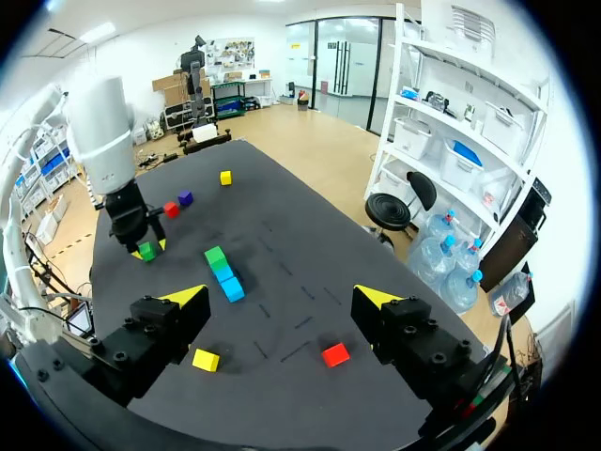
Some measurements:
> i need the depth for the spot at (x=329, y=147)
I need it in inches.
About 96.2 inches
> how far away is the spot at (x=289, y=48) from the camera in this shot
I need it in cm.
About 312.9 centimeters
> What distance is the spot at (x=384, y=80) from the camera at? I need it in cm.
About 223.7 centimeters
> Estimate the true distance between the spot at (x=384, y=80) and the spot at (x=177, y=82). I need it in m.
About 3.528 meters
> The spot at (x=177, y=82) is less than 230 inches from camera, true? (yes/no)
Yes
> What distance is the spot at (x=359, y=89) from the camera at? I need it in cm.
About 271.1 centimeters
